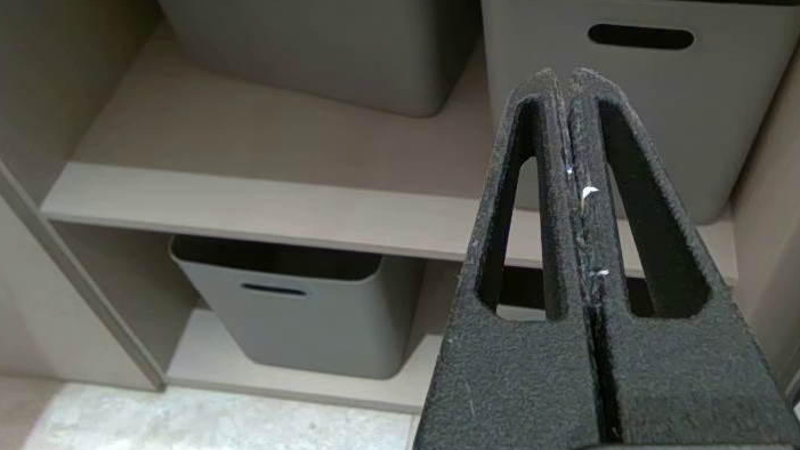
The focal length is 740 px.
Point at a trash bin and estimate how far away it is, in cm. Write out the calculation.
Location: (310, 303)
Opposite edges: (202, 296), (412, 320)
Span in the image = √((412 - 202)² + (320 - 296)²) = 211 px
Real span ≈ 27.2 cm
Distance from the camera = focal length · real span / span in the image = 740 · 27.2 / 211 = 95.4 cm
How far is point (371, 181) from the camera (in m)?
0.81
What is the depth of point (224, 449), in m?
1.05
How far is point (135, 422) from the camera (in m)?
1.07
